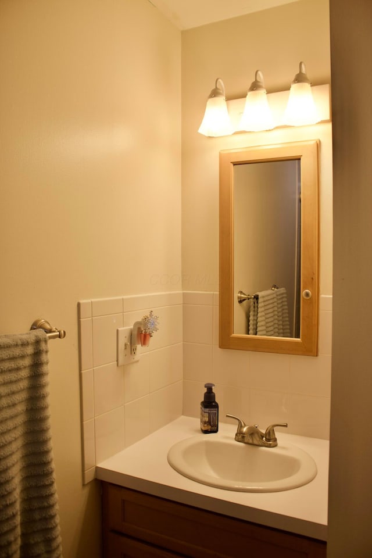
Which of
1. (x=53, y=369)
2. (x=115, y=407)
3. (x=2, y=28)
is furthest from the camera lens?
(x=115, y=407)

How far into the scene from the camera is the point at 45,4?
113 centimetres

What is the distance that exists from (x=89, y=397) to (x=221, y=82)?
4.23 feet

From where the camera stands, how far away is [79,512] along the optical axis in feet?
4.27

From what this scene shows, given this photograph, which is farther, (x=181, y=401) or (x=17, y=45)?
(x=181, y=401)

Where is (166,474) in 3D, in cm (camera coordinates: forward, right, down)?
(133, -6, 61)

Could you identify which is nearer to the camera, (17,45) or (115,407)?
(17,45)

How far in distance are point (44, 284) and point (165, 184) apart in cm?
78

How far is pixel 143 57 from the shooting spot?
5.23 feet

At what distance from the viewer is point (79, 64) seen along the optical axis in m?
1.27

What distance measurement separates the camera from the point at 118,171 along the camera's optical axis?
4.77 feet

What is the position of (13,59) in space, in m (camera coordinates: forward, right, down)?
(1.04, -0.42, -0.54)

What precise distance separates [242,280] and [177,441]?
671 mm

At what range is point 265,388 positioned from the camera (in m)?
1.69

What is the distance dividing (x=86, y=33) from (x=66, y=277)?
2.45ft

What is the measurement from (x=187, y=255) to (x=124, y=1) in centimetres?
97

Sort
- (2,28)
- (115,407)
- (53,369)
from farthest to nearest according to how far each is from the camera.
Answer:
(115,407), (53,369), (2,28)

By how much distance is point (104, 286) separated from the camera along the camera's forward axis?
54.6 inches

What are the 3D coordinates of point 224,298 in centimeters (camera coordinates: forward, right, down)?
(175, 16, 8)

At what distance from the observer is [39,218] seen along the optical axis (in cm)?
113

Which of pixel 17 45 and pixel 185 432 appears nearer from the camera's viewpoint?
pixel 17 45

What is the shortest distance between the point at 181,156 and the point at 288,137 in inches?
18.5

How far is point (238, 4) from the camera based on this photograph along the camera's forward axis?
164 centimetres
